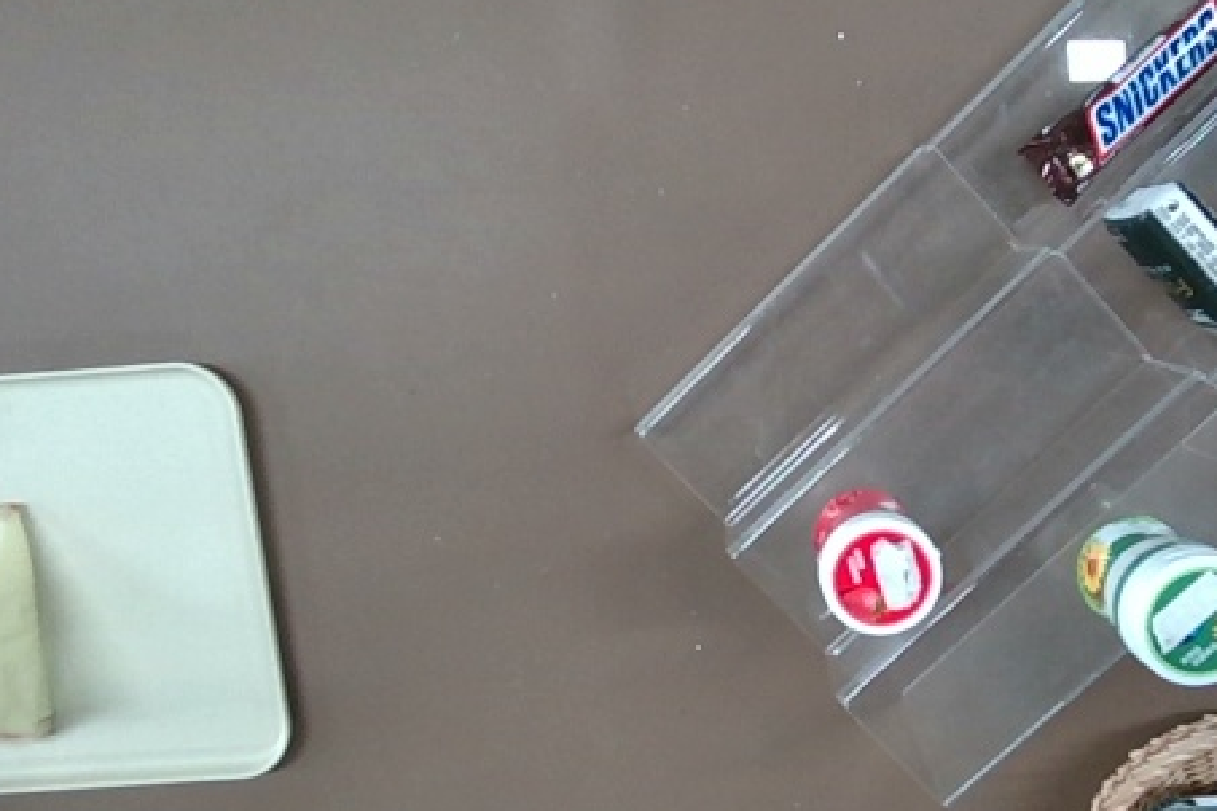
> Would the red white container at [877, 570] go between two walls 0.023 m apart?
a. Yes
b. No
b
